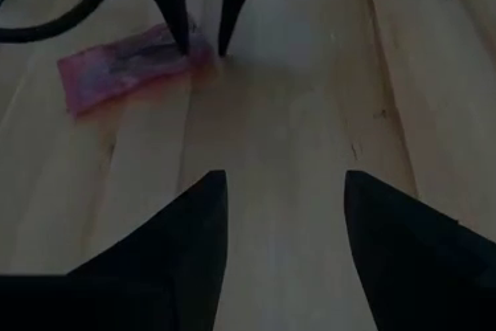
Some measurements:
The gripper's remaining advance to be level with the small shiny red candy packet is 21.8cm.
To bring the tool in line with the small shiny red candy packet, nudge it left.
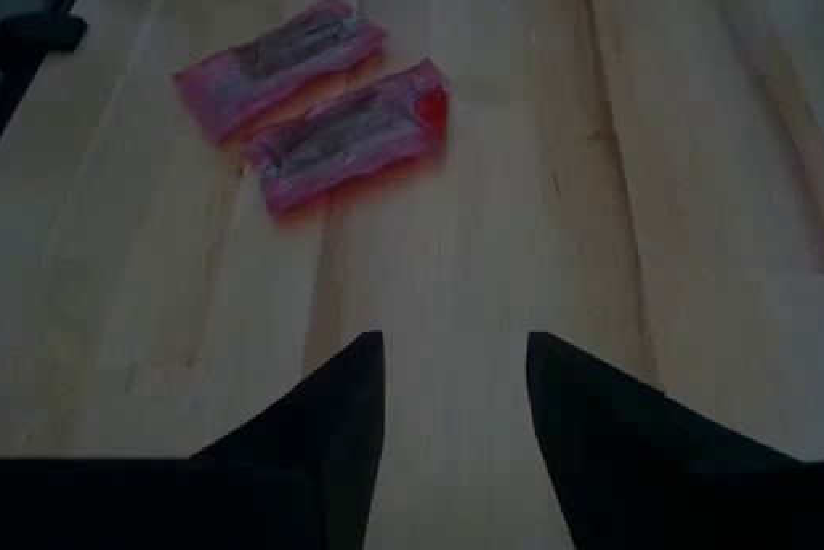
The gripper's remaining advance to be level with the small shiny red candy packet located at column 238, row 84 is 20.6cm.
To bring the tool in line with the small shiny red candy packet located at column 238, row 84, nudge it left.
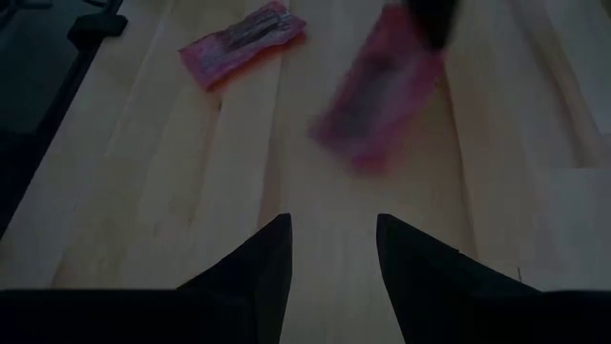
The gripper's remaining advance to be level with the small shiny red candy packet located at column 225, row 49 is 21.0cm.
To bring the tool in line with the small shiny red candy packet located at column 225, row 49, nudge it left.
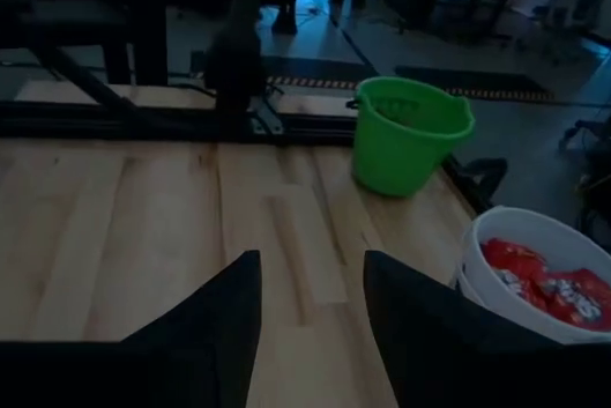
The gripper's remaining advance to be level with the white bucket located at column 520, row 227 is 27.1cm.
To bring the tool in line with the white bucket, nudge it right.
